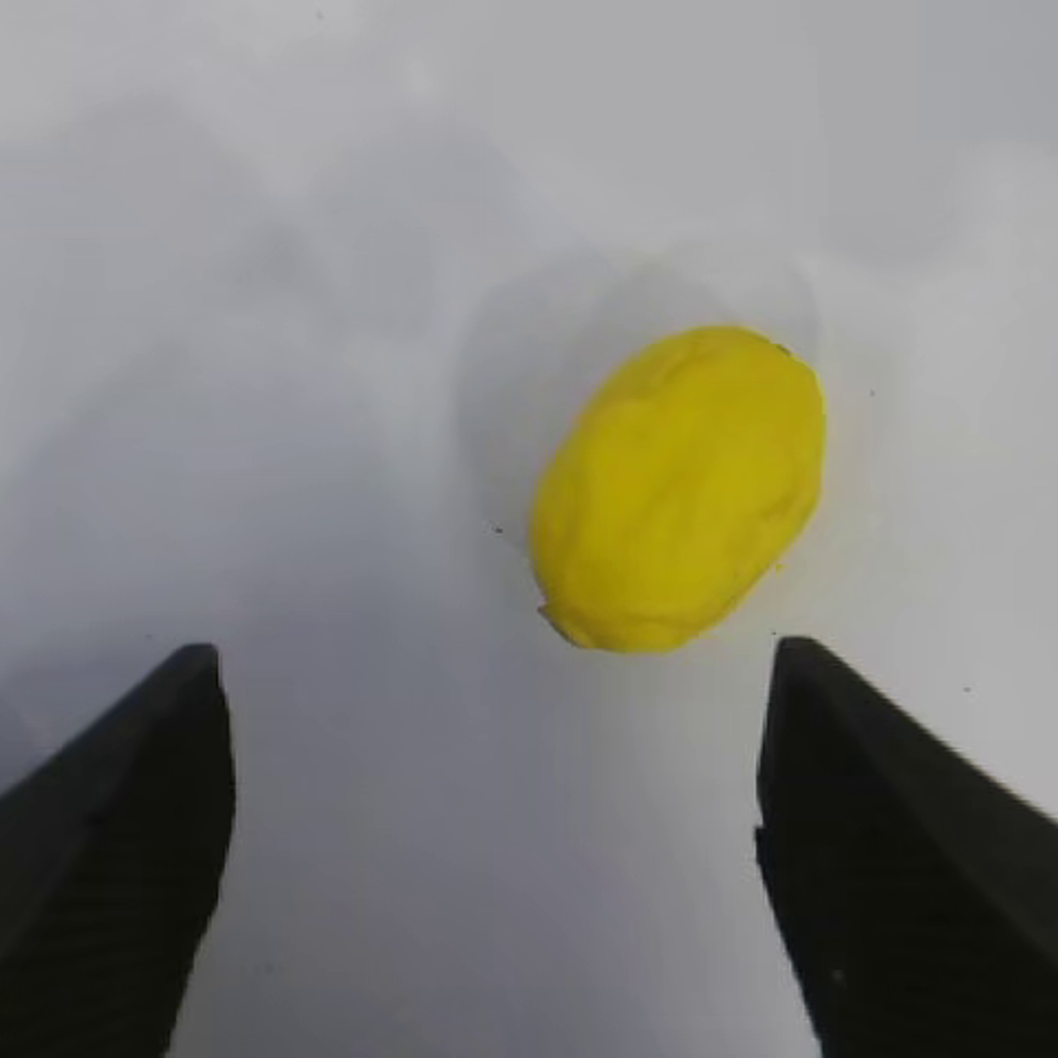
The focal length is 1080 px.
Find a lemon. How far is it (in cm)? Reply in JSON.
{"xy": [682, 488], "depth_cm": 19.6}
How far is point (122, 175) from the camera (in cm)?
30.7
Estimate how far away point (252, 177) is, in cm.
29.2
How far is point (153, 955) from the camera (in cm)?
9.7
